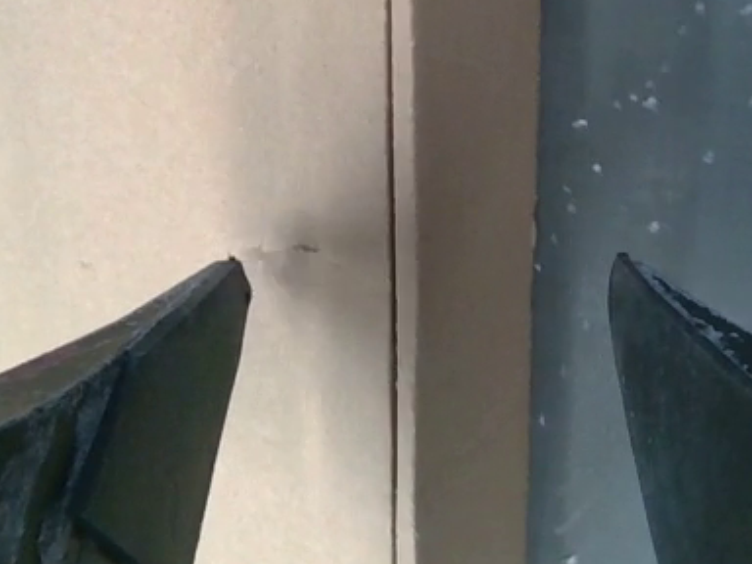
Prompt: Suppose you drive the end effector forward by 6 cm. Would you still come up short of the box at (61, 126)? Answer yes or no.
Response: no

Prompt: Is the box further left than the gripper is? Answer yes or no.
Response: yes

